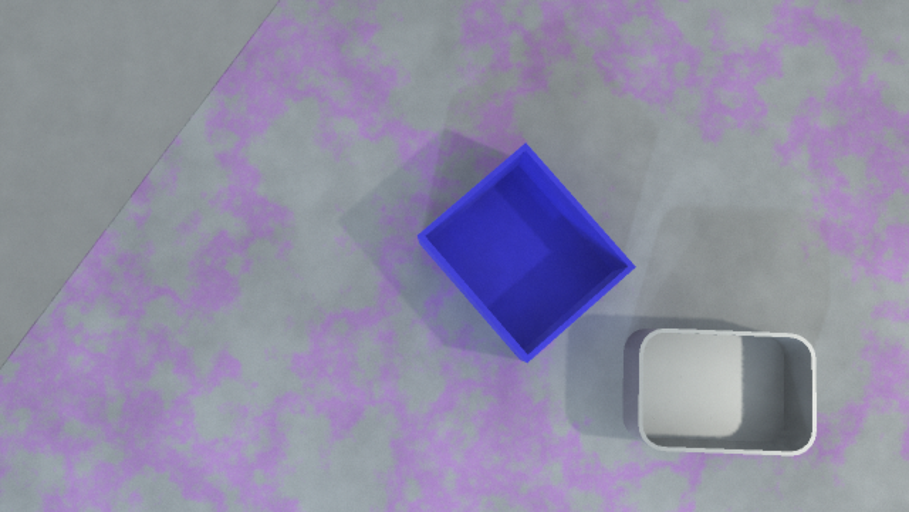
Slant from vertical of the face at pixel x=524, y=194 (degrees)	90
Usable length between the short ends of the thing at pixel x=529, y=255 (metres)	0.098
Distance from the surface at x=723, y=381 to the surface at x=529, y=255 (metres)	0.157
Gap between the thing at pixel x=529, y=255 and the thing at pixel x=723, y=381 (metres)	0.037
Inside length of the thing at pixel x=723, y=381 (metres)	0.107
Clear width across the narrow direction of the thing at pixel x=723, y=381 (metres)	0.071
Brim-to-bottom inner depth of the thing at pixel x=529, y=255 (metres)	0.044
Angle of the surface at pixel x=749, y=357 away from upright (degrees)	90
